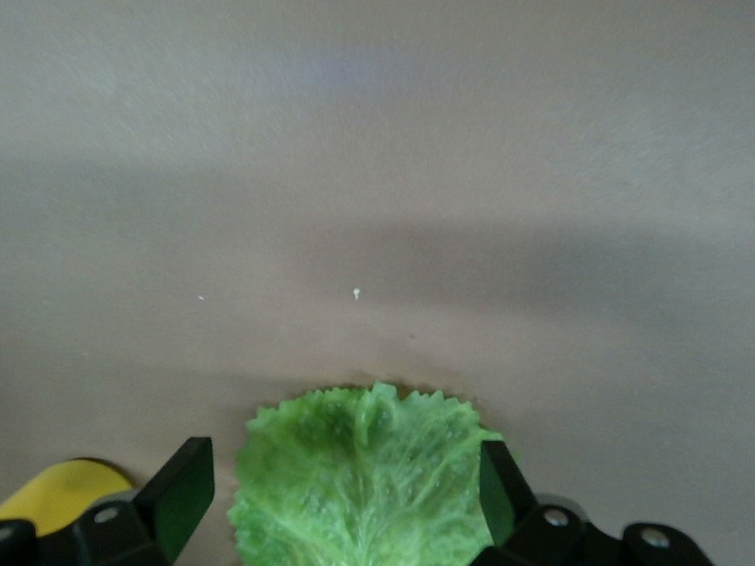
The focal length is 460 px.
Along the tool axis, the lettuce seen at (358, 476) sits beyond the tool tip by 0.9 centimeters.
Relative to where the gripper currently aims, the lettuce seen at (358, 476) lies 0.2 centimeters right and 1.5 centimeters down.
